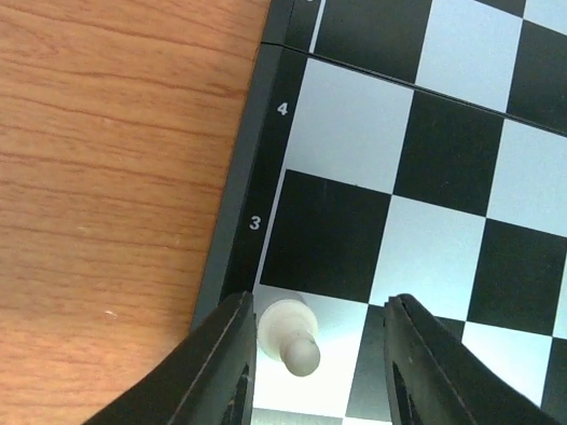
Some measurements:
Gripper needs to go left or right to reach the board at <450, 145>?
I'm going with right.

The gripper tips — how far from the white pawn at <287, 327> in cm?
Estimated at 1.4 cm.

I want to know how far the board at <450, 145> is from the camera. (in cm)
About 12.6 cm from the camera.

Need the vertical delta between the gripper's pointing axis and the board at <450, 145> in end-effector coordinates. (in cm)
About 2.5 cm up.

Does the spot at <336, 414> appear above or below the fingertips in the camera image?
In the camera image, the spot at <336, 414> is below the fingertips.

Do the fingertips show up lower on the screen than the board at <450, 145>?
Yes.

